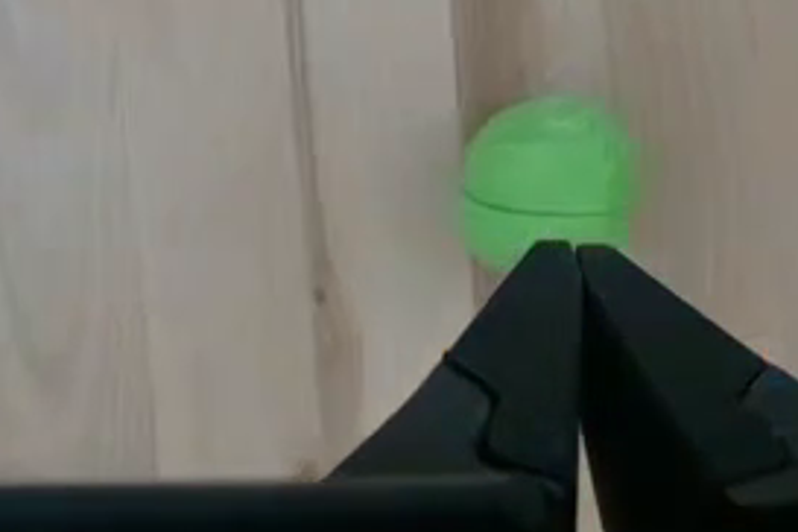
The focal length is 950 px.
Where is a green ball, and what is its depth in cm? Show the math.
Pixel: (551, 165)
Edges: (463, 184), (635, 184)
Span in the image = 635 - 463 = 172 px
Real span ≈ 4.5 cm
Distance = focal length × real span / span in the image = 950 × 4.5 / 172 = 24.9 cm
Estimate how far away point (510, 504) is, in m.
0.035
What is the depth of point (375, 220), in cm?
26.9
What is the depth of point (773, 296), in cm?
29.0
